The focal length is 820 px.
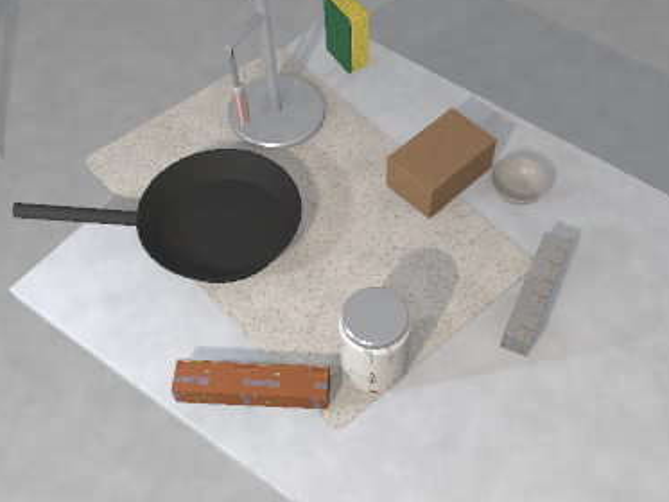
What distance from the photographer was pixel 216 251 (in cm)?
122.4

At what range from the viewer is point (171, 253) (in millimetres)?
1225

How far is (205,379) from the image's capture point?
1070mm

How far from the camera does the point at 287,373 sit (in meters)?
1.069

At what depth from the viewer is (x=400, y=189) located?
49.54 inches

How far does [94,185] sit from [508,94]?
46.21 inches

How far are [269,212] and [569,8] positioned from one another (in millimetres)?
1689

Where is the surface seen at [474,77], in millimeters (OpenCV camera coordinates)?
(409, -505, 2395)

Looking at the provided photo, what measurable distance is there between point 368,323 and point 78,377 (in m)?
1.120

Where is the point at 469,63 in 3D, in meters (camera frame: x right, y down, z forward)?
(0.399, -0.554, 2.429)

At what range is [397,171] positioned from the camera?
1.233 meters

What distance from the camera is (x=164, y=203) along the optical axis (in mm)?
1264

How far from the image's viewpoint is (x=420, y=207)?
1245 millimetres

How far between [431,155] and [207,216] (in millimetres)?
351

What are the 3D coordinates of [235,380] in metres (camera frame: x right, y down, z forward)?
(-0.127, 0.169, 1.067)

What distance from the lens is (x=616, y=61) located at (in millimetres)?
2416
